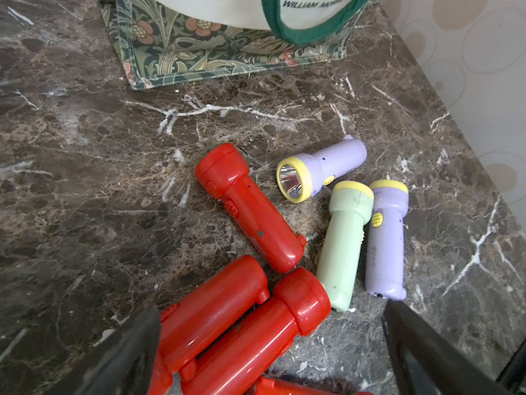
[request] Which is closer to the gripper's fingertips, the red flashlight at x=223, y=169 or the green handle at x=301, y=37?
[reply] the red flashlight
[request] To reach the lilac flashlight at x=383, y=268 in this image, which way should the pale green flashlight at x=352, y=195 go vertically?
[reply] down
[request] As seen in the frame, on which horizontal side of the lilac flashlight at x=383, y=268 are the fingertips?
[reply] left
[request] Is the pale green flashlight at x=352, y=195 farther left than the robot hand?
[reply] no
